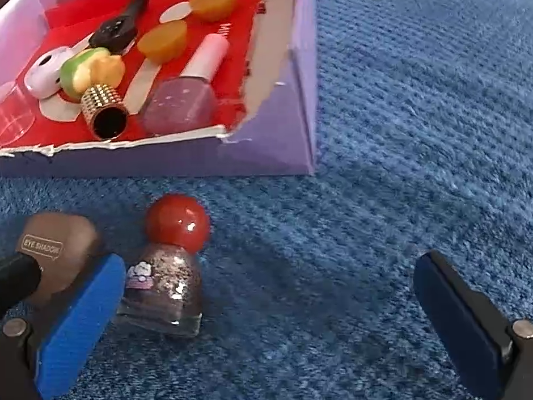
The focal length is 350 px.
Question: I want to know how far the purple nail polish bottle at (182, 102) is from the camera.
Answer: 16.8cm.

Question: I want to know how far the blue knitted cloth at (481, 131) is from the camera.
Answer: 15.0cm.

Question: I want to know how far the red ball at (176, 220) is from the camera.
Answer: 12.3cm.

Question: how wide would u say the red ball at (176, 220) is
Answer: 2.5cm.

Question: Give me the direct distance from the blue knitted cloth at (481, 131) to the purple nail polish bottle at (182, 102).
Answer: 15.0cm.

